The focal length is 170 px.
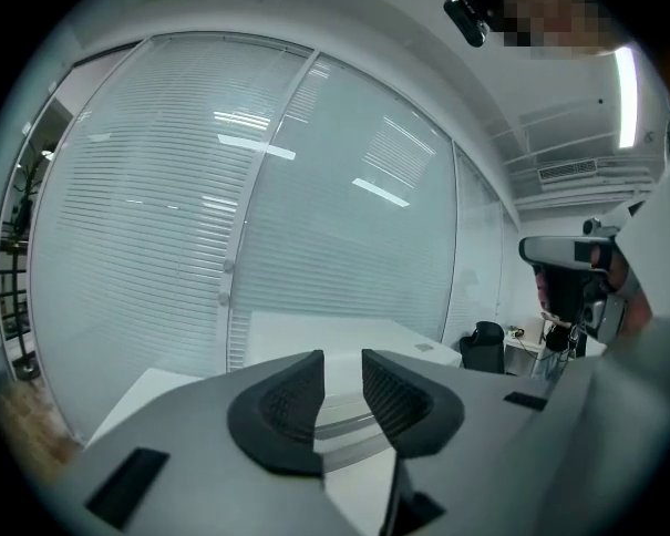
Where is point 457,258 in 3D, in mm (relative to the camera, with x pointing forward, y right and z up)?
(869, 742, 60)

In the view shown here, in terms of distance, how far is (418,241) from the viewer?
0.734m

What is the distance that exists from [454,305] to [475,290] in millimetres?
332

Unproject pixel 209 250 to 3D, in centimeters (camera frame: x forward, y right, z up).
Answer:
(42.2, -36.3, 5.1)

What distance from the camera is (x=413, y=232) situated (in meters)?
0.722

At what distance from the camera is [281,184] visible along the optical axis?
502 millimetres

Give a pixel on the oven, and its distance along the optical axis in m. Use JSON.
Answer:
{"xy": [317, 328], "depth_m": 0.347}

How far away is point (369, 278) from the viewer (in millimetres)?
630

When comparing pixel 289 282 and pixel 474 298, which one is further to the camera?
pixel 474 298

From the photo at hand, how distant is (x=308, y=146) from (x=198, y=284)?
586 mm

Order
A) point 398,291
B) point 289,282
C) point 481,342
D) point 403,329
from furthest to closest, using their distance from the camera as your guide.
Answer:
point 481,342
point 398,291
point 289,282
point 403,329

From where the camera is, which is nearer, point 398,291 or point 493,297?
point 398,291

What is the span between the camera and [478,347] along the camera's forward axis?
0.884 m

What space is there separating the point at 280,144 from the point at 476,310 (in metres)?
1.571

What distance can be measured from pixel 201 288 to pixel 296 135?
0.606m

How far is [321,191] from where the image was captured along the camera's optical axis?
0.555 m

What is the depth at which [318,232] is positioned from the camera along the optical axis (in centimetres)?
55.3

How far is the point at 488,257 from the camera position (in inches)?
43.31
